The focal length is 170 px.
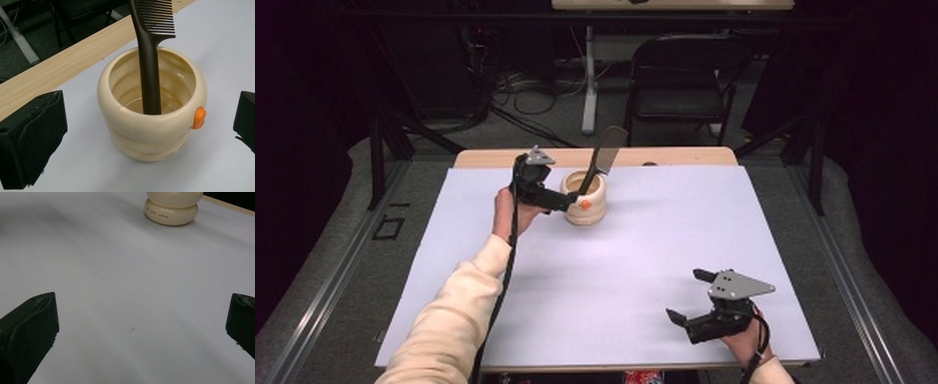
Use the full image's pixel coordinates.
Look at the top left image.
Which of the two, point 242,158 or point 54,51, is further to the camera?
point 54,51

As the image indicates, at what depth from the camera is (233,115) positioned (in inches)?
9.18

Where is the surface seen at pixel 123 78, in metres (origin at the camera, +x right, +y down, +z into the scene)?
(-0.005, -0.020, 0.205)

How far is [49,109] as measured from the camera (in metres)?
0.08

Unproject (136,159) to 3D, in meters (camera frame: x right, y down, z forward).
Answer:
(0.011, 0.077, 0.210)

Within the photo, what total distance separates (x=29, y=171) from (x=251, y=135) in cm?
9.5

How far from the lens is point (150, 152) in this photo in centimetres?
17.2

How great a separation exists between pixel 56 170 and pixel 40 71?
0.20 meters

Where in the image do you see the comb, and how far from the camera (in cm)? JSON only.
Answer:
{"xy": [150, 60], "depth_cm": 16.1}

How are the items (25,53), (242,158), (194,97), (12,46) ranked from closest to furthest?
(194,97), (242,158), (25,53), (12,46)

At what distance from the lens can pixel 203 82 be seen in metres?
0.15

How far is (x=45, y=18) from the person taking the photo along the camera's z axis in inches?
62.95

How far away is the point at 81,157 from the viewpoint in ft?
0.71

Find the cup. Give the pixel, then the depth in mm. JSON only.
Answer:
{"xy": [153, 132], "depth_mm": 137}

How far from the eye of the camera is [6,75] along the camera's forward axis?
1228mm

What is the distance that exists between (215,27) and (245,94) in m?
0.33

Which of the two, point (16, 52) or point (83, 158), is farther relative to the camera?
point (16, 52)

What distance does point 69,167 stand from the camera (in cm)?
21.1

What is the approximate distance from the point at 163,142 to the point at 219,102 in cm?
14.5
